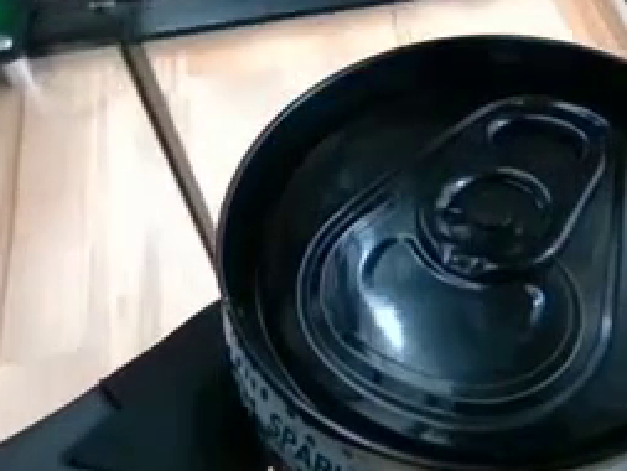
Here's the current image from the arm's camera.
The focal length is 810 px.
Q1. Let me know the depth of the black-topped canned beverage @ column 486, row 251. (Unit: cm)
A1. 7.6 cm.

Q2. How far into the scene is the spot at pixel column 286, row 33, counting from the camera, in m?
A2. 0.418 m.

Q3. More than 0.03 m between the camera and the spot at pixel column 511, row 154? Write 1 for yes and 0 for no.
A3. 1

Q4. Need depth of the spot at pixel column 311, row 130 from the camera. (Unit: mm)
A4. 89 mm.

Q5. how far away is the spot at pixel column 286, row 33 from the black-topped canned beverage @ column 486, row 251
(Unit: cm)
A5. 35.9 cm.

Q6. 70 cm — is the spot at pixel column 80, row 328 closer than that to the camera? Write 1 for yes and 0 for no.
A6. 1

